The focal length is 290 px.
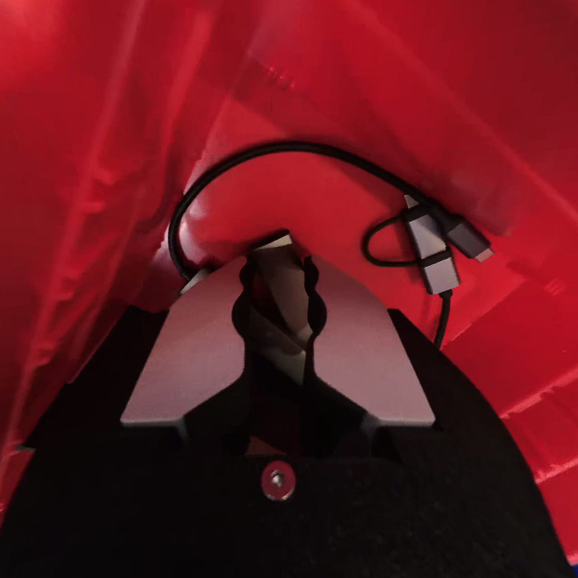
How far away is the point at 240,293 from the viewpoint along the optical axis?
0.10 metres

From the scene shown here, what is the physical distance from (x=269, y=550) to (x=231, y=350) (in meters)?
0.04

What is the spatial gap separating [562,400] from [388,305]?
0.09m

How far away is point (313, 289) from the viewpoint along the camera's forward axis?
0.336 feet

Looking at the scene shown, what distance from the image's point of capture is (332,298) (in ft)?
0.32

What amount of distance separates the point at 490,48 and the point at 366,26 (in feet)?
0.06

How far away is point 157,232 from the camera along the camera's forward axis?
120mm

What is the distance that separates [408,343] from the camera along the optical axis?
0.08 m

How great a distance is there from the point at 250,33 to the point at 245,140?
1.61 inches

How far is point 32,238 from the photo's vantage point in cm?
4.4

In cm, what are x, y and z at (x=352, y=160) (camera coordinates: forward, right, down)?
(11.7, 2.6, -5.3)

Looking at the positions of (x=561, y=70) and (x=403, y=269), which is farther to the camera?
(x=403, y=269)

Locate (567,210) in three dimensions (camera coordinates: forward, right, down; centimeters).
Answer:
(6.5, 6.2, -1.8)

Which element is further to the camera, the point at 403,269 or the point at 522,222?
the point at 403,269

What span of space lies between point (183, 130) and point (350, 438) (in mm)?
90

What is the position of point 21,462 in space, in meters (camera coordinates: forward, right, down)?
(0.102, -0.096, 0.062)

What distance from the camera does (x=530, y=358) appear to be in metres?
0.15

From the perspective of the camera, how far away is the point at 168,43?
0.05 m

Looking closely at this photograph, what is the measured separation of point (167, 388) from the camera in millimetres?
69

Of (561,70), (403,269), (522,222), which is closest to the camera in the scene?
(561,70)

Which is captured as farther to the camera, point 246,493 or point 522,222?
point 522,222

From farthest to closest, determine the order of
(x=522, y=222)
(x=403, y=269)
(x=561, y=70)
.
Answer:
(x=403, y=269), (x=522, y=222), (x=561, y=70)

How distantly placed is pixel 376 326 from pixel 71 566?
7.9 centimetres
